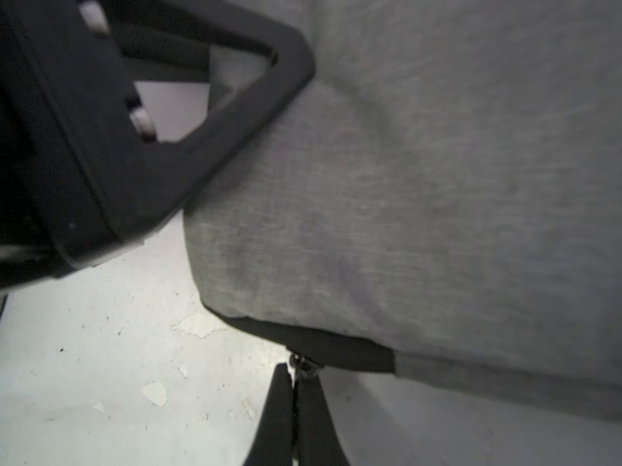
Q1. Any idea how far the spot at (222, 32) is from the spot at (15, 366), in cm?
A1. 26.1 centimetres

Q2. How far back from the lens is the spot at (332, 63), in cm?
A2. 7.8 centimetres

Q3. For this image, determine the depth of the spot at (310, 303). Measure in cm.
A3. 8.5 centimetres

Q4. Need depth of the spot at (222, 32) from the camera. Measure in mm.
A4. 70 millimetres

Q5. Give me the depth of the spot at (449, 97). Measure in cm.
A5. 6.7 centimetres

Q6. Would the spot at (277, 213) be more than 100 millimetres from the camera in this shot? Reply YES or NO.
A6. NO

